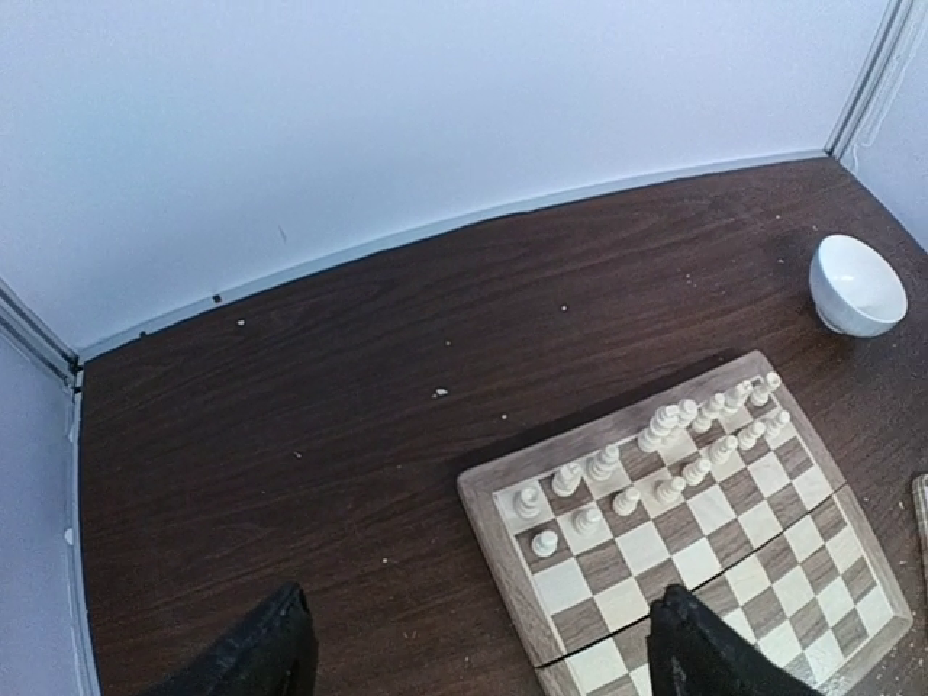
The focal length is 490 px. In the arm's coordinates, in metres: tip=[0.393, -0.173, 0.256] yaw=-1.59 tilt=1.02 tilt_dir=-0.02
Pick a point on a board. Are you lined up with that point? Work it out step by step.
Board: at (574, 598)
Spot straight below the gripper: (483, 642)
Gap right in the picture ≈ 0.059 m
Gap up in the picture ≈ 0.027 m
Picture right, in the arm's axes = (cos(yaw), sin(yaw)) = (cos(-1.59), sin(-1.59)) = (-0.019, -1.000)
Picture up, in the arm's axes = (-sin(yaw), cos(yaw)) = (1.000, -0.019)
Move = gap right · picture right + gap up · picture up = 0.059 · (-0.019, -1.000) + 0.027 · (1.000, -0.019) = (0.026, -0.060) m
Target = tip + move = (0.393, -0.173) + (0.026, -0.060) = (0.419, -0.233) m
Length of the move = √(0.026² + (-0.060)²) = 0.065 m
Lined up (within 0.02 m)? 0.065 ≥ 0.02, so no
